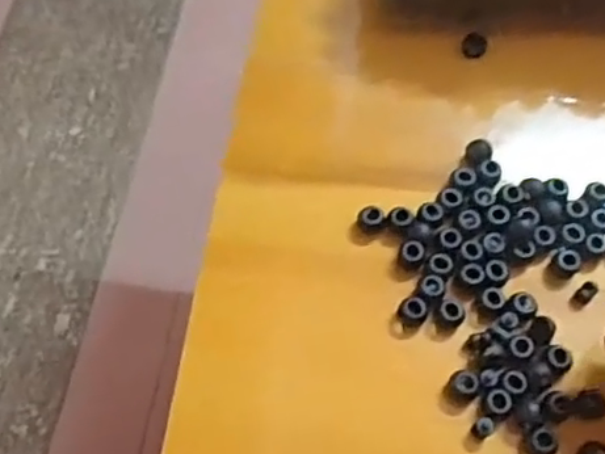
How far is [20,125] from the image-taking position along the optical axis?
1.066 m

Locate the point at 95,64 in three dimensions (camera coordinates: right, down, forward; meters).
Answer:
(-0.296, -0.231, 1.123)

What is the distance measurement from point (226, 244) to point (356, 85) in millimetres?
202

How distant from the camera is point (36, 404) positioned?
35.26 inches

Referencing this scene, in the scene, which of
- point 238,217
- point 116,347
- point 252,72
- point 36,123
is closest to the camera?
point 238,217

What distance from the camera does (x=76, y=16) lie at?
3.819 ft

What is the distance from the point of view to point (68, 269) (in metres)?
0.967

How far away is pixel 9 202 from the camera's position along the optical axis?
1.019 m

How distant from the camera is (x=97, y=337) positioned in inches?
35.37

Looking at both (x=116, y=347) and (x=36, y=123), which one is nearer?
(x=116, y=347)

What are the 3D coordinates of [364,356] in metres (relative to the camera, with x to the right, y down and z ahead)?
(0.032, 0.067, 0.408)

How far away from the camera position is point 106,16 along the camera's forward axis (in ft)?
3.830

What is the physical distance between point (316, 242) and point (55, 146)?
0.717 meters

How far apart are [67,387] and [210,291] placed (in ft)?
1.794

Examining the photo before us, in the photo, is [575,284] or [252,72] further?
[252,72]

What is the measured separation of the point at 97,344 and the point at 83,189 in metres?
0.226

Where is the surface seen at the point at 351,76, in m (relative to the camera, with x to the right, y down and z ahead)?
(0.035, -0.108, 0.567)

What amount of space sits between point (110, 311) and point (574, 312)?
0.605 m

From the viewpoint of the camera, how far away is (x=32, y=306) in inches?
37.12

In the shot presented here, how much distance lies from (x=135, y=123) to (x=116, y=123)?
2.6 cm

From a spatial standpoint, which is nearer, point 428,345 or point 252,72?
point 428,345

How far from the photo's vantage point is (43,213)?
1010mm

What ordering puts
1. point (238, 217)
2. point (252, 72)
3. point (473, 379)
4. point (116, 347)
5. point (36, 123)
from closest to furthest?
point (473, 379) < point (238, 217) < point (252, 72) < point (116, 347) < point (36, 123)
